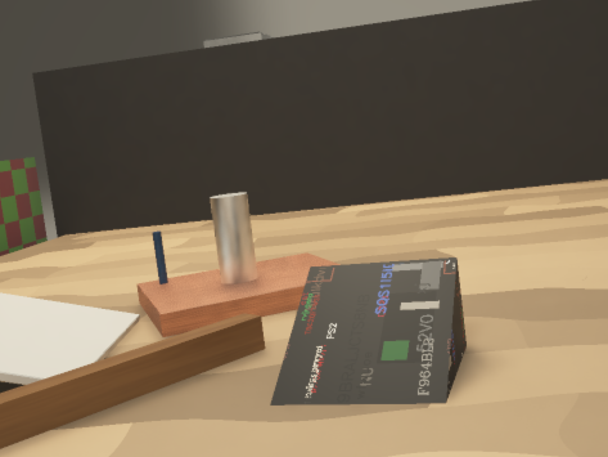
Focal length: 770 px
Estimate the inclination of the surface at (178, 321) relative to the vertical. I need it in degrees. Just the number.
0
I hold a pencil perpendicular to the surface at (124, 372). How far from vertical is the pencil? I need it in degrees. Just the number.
90
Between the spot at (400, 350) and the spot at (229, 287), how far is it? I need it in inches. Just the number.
7
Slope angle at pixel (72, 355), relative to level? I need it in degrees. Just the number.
16
